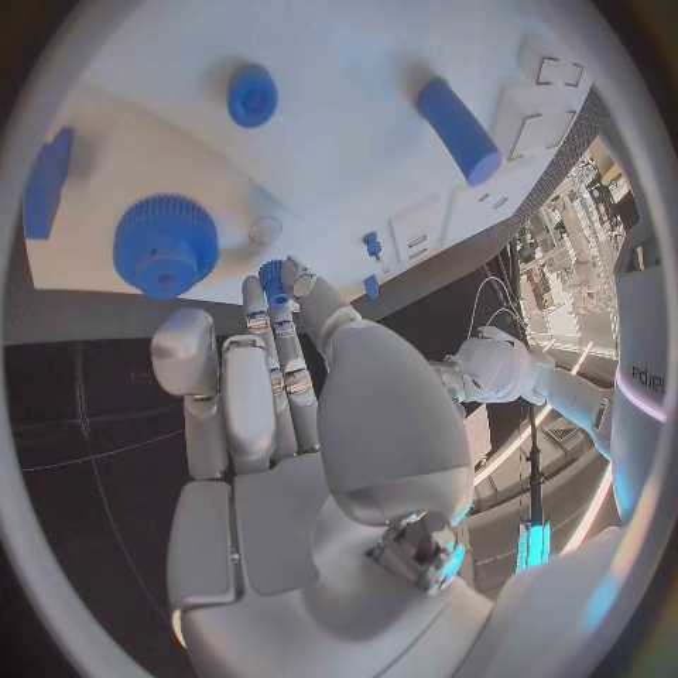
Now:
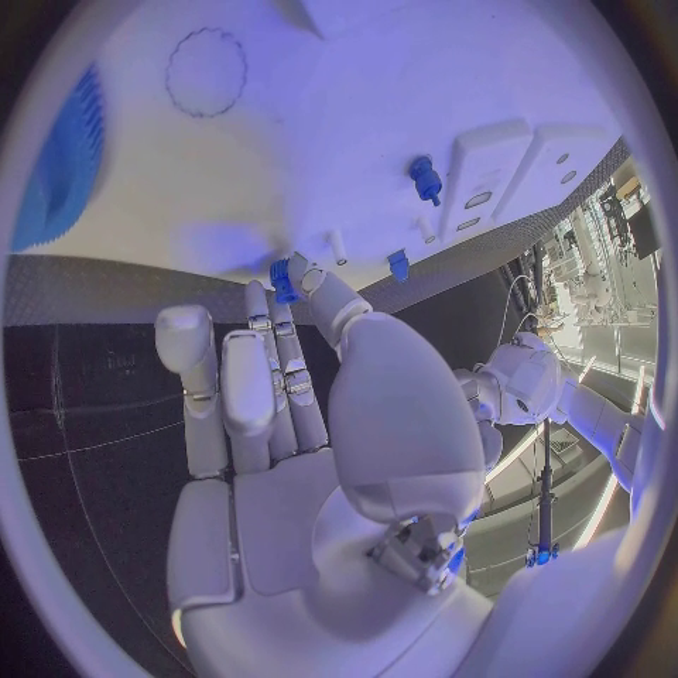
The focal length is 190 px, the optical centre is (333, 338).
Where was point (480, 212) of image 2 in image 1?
[424, 245]
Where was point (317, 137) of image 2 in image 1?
[311, 241]
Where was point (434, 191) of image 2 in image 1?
[377, 252]
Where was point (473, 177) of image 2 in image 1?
[406, 233]
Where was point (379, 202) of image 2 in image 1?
[348, 257]
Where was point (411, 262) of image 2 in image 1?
[380, 282]
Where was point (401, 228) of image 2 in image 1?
[367, 265]
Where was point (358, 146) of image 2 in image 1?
[332, 239]
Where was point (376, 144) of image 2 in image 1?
[341, 236]
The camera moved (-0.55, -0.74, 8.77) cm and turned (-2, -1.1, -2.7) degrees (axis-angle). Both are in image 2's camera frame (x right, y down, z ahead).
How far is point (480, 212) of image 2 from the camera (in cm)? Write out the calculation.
In image 1: (424, 245)
Lens distortion: too large to triangulate
Depth ≈ 12.5 cm
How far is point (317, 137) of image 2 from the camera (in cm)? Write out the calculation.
In image 1: (311, 241)
Lens distortion: too large to triangulate
Depth ≈ 5.8 cm
